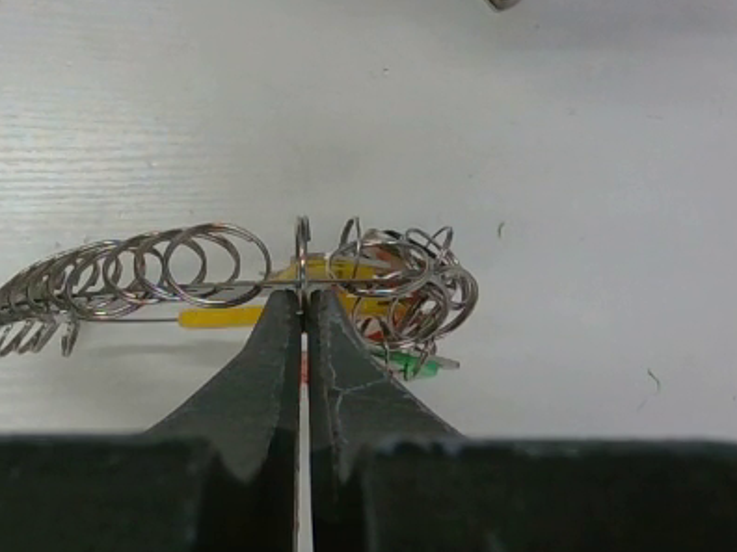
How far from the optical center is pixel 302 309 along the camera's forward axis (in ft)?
0.438

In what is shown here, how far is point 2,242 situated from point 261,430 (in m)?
0.213

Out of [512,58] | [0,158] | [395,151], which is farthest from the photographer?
[512,58]

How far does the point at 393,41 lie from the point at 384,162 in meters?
0.056

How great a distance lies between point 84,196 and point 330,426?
0.701ft

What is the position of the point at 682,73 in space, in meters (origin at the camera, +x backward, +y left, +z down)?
(-0.357, -0.152, -0.099)

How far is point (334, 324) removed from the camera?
0.396 feet

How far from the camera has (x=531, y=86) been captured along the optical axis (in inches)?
12.97

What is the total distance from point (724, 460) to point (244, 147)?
26.5cm

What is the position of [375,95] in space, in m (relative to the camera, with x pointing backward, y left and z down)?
(-0.305, -0.003, -0.077)

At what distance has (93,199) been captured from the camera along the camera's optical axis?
0.867 feet

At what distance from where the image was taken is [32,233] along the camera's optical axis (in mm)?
256

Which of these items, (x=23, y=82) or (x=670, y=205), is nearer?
(x=23, y=82)

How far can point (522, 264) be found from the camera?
0.315 meters

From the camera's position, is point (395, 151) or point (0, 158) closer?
point (0, 158)

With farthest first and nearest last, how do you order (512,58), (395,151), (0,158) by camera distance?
(512,58) > (395,151) > (0,158)

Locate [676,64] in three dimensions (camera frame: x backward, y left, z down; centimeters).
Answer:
(-35.7, -15.0, -10.4)

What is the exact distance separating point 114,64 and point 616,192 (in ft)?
0.739

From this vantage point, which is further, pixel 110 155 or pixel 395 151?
pixel 395 151

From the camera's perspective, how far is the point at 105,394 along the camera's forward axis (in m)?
0.257

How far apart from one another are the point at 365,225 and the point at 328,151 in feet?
0.112

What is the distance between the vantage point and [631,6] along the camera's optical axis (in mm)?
353

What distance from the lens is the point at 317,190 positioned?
11.48 inches
